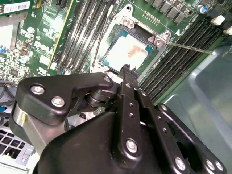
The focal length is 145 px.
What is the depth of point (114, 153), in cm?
6.1
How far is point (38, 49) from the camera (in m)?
0.194
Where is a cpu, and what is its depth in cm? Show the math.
Position in the image: (125, 54)
Endpoints: (116, 70), (137, 39)
Span in pixels = sqrt((137 - 116)^2 + (70 - 39)^2) = 37 px
Real span ≈ 4.9 cm
Distance = focal length * real span / span in pixels = 145 * 4.9 / 37 = 19.2 cm
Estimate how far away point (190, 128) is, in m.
0.163
